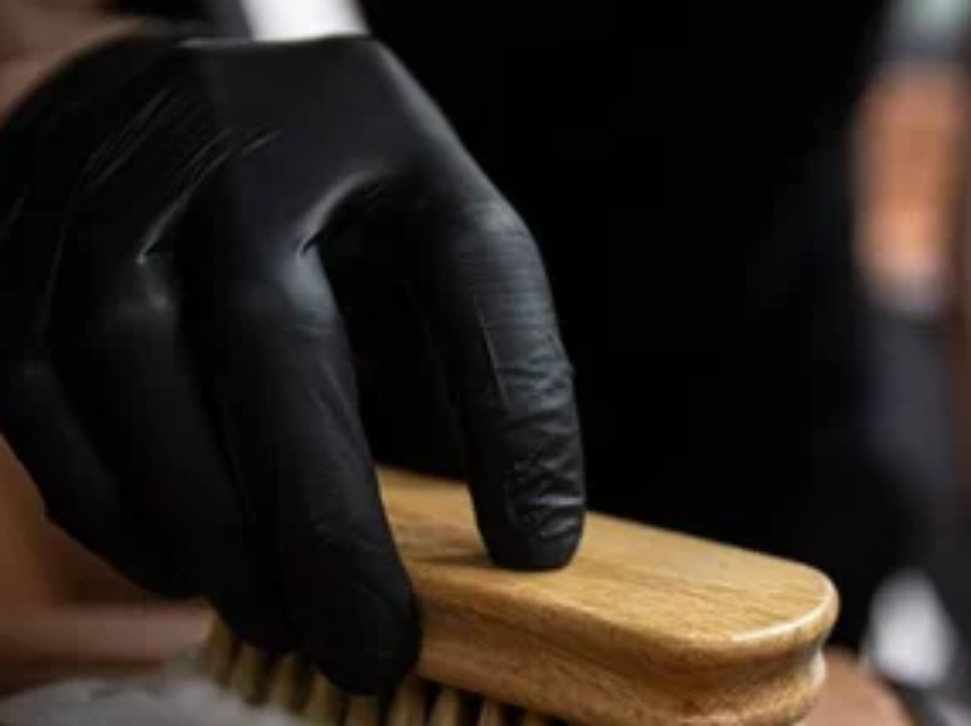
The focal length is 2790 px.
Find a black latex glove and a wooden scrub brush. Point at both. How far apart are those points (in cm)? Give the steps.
Black latex glove: pixel (250, 328), depth ≈ 56.3 cm
Wooden scrub brush: pixel (587, 690), depth ≈ 55.6 cm
Gap in the image plane ≈ 10.0 cm
Depth gap = 56.3 - 55.6 = 0.7 cm
Total distance = √(gap in the image plane² + depth gap²) = √(10.0² + 0.7²) = 10.0 cm
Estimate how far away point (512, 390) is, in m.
0.574
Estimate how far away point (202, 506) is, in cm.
57.9
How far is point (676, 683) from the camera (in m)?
0.546
